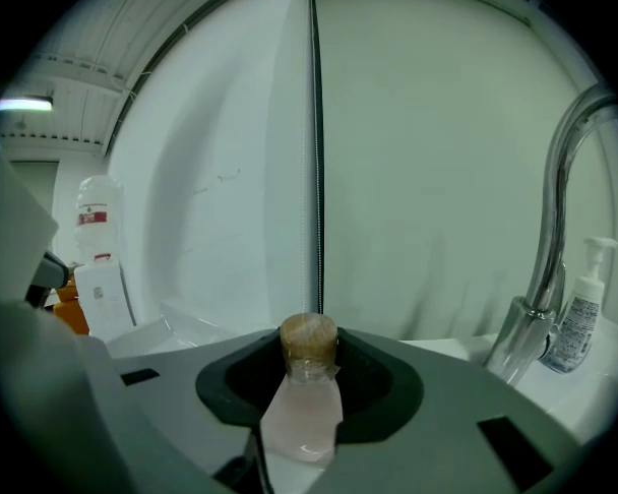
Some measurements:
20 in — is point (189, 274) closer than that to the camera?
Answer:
yep
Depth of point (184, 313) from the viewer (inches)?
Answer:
about 8.5 in
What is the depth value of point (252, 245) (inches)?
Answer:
about 7.0 in
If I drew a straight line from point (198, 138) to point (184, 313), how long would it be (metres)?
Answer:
about 0.310 m
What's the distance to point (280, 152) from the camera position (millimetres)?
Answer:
about 192 mm
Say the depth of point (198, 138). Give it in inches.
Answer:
about 7.9 in
